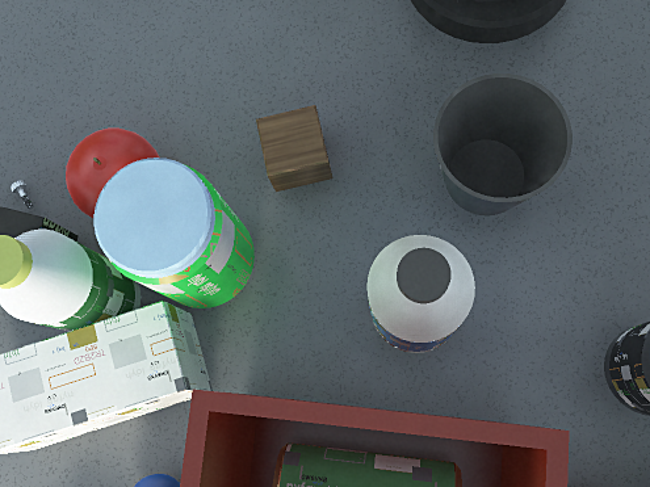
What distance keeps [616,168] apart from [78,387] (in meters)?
0.425

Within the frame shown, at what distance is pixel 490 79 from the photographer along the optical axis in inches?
21.47

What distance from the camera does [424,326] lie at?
0.484 metres

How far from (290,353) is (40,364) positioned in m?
0.182

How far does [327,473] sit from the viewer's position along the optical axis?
532 mm

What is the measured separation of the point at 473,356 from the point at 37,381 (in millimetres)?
310

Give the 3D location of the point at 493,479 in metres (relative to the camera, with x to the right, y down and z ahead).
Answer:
(0.119, 0.167, 0.581)

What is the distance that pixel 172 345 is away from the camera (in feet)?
1.761

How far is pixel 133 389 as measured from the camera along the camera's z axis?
0.533m

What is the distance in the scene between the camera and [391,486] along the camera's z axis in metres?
0.525

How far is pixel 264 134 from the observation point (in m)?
0.600

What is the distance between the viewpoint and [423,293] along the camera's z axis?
45.0 centimetres

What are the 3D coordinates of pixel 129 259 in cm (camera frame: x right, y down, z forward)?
(-11.8, 1.0, 48.2)

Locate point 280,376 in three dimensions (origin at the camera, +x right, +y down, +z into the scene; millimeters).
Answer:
(-34, 100, 610)

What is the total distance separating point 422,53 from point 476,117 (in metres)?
0.091

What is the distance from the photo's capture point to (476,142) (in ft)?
2.065

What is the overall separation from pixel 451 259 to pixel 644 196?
0.701 ft
